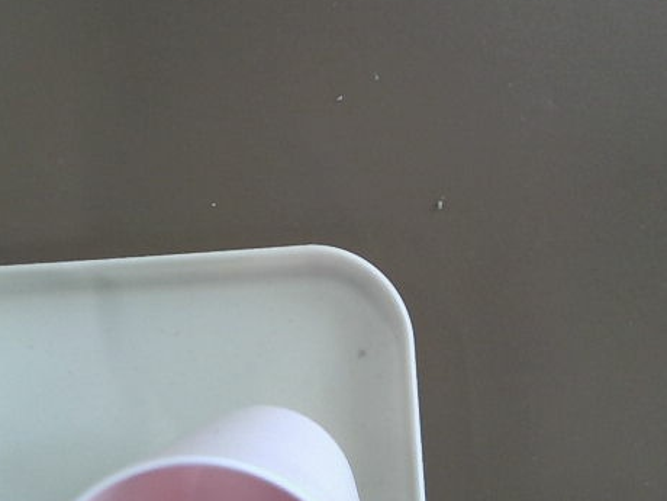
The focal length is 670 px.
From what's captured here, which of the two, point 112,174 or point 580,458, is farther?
point 112,174

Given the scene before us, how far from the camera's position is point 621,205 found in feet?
0.750

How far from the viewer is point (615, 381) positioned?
229mm

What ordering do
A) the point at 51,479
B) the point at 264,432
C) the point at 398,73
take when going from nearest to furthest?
the point at 264,432, the point at 398,73, the point at 51,479

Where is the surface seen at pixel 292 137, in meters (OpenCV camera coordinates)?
(-0.015, -0.042, 0.248)

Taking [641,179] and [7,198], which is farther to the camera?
[7,198]

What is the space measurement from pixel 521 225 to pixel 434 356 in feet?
0.180

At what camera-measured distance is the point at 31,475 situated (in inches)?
10.39

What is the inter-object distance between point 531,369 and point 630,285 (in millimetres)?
43

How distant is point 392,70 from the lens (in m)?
0.241

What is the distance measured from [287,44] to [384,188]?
0.065 meters

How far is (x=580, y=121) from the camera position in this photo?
0.231 meters

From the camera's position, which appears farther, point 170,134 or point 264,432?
point 170,134

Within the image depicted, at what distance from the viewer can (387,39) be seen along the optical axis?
0.793 ft

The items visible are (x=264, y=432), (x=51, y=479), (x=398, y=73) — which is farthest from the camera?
(x=51, y=479)

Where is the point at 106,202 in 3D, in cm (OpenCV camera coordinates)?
(-8.9, -1.9, 26.0)

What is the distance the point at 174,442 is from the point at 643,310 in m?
0.171

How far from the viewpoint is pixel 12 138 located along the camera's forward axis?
0.877 ft

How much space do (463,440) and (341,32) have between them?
152 millimetres

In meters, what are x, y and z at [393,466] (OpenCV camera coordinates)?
(0.021, 0.076, 0.239)

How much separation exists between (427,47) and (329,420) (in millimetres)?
138

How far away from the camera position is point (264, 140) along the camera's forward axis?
24.9 centimetres

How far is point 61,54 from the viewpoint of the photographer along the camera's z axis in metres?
0.264
